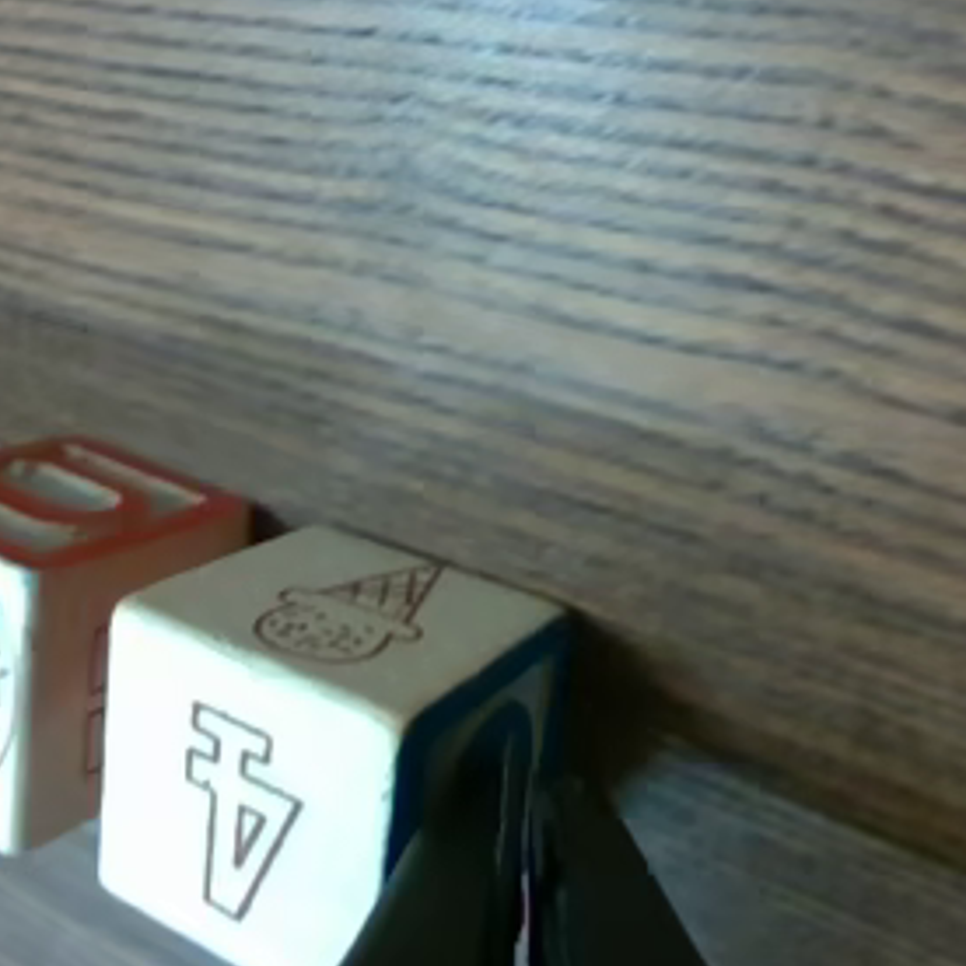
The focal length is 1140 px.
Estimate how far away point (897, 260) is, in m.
0.09
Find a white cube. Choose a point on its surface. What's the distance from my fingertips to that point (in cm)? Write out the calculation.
Where the fingertips would meet: pixel (522, 798), depth ≈ 9.5 cm
White cube: pixel (330, 659), depth ≈ 9.3 cm
Forward = object depth - fingertip depth = 9.3 - 9.5 = -0.2 cm
Right of the fingertips ≈ -1.6 cm
Down from the fingertips ≈ -1.2 cm
Distance = √(forward² + right² + down²) = √((-0.2)² + (-1.6)² + (-1.2)²) = 2.0 cm
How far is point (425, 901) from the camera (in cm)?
6.6
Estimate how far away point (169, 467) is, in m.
0.13
